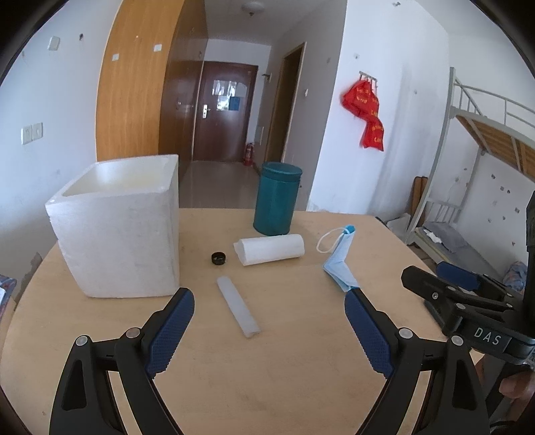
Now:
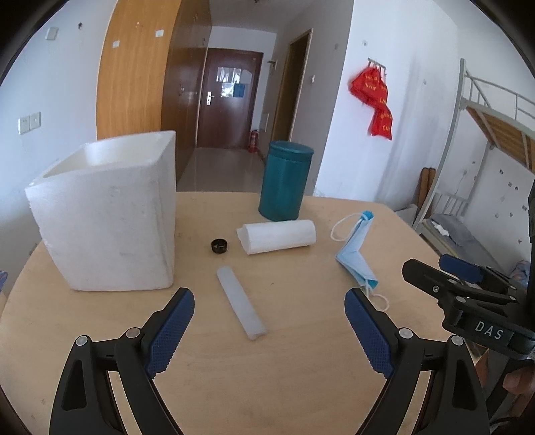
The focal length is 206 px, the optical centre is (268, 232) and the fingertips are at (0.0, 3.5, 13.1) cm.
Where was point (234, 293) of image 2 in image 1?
[232, 298]
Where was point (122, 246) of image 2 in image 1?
[136, 258]
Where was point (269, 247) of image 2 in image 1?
[262, 259]
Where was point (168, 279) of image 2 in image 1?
[175, 287]
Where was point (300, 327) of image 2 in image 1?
[289, 327]
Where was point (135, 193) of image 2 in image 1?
[150, 215]
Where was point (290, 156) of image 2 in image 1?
[281, 177]
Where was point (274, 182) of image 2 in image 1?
[266, 200]
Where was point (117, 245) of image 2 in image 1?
[132, 258]
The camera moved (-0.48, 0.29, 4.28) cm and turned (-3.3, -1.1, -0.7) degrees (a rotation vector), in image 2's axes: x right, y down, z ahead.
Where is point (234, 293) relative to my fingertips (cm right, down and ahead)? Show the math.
Same point in image 1: (232, 298)
Lens distortion: small
With the camera's turn undone = (232, 298) rotated by (3.3, 1.1, 0.7) degrees = (236, 285)
Shift in y = 285 - 293 = -8 px, too small to triangulate
Depth ≈ 24.1 cm
Right of the camera ≈ -4.1 cm
Down from the camera ≈ 7.4 cm
From the fingertips = (right, down, depth) - fingertips = (-4.1, 7.4, 24.1) - (0.0, 3.5, 13.1) = (-4.1, 3.9, 11.0) cm
If I closed now, would that point be between the fingertips? no
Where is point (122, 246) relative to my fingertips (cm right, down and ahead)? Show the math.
Same point in image 1: (136, 258)
Lens distortion: too large to triangulate
Depth ≈ 17.3 cm
Right of the camera ≈ -15.0 cm
Down from the camera ≈ 1.4 cm
From the fingertips = (right, down, depth) - fingertips = (-15.0, 1.4, 17.3) - (0.0, 3.5, 13.1) = (-15.0, -2.1, 4.2) cm
If I closed now, would that point be between the fingertips? no
